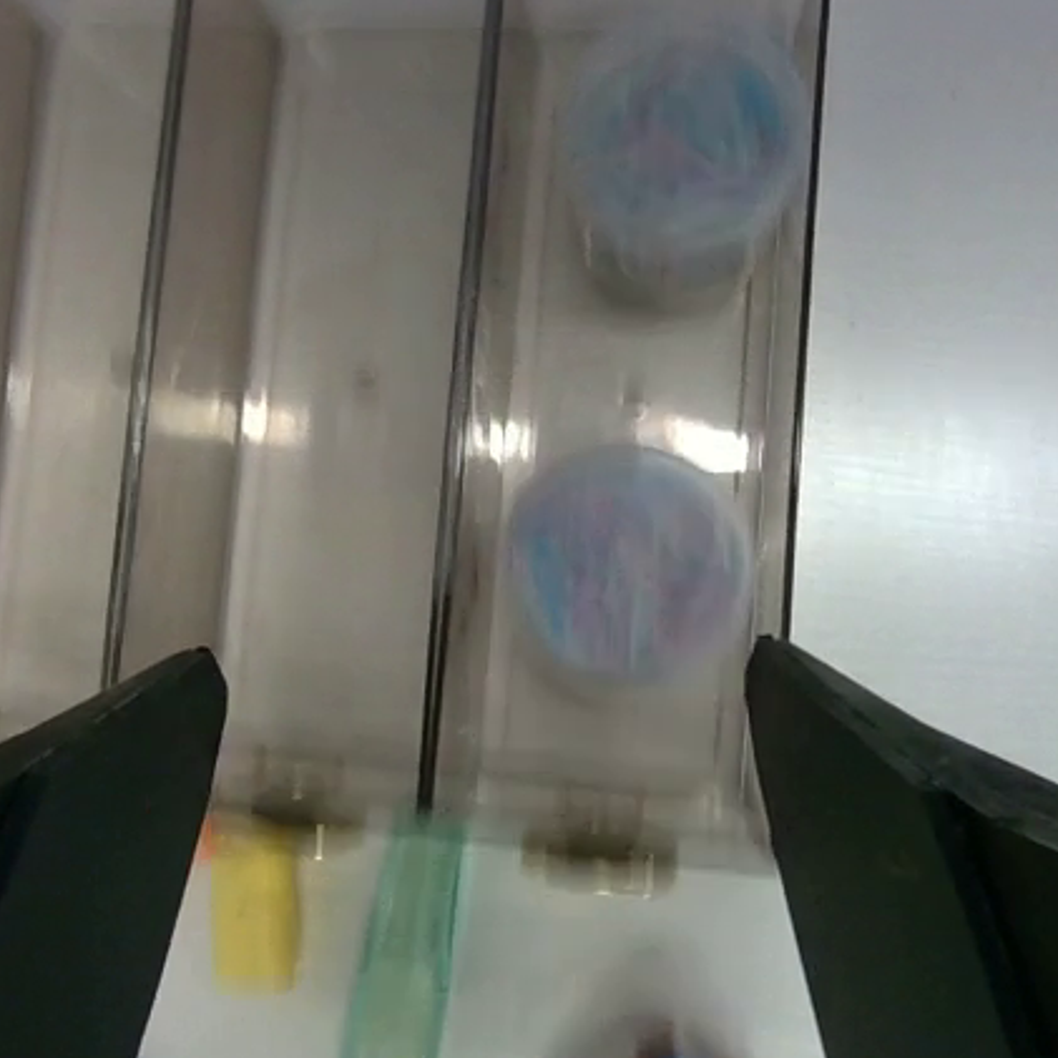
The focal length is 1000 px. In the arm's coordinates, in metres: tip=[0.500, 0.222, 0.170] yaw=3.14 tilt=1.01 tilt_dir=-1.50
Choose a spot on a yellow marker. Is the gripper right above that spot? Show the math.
Yellow marker: pixel (252, 865)
Going straight down, the gripper lands at: (549, 667)
Gap right in the picture ≈ -0.087 m
Gap up in the picture ≈ -0.054 m
Picture right, in the arm's axes = (cos(yaw), sin(yaw)) = (cos(3.14), sin(3.14)) = (-1.000, 0.002)
Picture up, in the arm's axes = (-sin(yaw), cos(yaw)) = (-0.002, -1.000)
Move = gap right × picture right + gap up × picture up = -0.087 × (-1.000, 0.002) + (-0.054) × (-0.002, -1.000) = (0.087, 0.054) m
Target = tip + move = (0.500, 0.222) + (0.087, 0.054) = (0.587, 0.276) m
Distance to move = √(0.087² + 0.054²) = 0.102 m
Lined up (within 0.02 m)? 0.102 ≥ 0.02, so no
